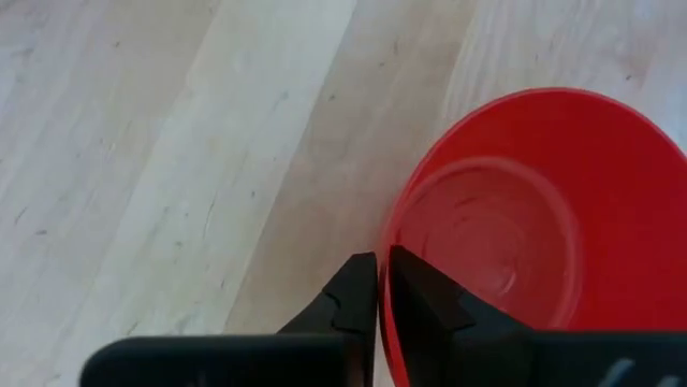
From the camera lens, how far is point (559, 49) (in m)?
0.154

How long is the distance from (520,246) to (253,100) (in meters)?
0.120

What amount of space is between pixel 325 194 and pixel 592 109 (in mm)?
97

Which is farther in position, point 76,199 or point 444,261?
point 444,261

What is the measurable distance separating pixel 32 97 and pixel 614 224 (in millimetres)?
214

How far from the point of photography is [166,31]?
122 mm

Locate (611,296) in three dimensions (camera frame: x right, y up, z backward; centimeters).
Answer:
(10.4, -3.9, -13.4)

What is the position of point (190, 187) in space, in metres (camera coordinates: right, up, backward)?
(-0.055, 0.003, -0.123)

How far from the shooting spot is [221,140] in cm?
12.5

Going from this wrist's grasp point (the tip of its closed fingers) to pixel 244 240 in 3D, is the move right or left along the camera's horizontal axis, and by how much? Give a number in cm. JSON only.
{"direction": "left", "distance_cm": 4.7}

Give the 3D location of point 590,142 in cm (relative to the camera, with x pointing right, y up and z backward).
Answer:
(8.9, 2.0, -12.5)

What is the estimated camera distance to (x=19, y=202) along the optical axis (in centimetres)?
11.3

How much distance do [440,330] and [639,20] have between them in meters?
0.190

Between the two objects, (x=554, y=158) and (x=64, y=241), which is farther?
(x=554, y=158)

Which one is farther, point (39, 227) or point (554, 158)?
point (554, 158)

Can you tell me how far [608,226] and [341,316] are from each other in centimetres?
12.7

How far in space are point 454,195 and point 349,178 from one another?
0.043 meters

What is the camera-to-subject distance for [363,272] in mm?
85

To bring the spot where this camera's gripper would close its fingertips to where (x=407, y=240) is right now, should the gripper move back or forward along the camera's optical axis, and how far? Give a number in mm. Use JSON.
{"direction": "forward", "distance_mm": 29}

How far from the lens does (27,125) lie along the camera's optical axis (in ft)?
0.372

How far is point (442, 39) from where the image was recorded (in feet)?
0.469

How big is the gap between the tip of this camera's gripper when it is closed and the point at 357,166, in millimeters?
40

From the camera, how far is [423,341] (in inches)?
2.85

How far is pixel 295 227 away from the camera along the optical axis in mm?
130

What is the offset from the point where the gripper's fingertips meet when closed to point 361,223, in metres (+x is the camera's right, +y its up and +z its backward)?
(-0.004, 0.009, -0.025)
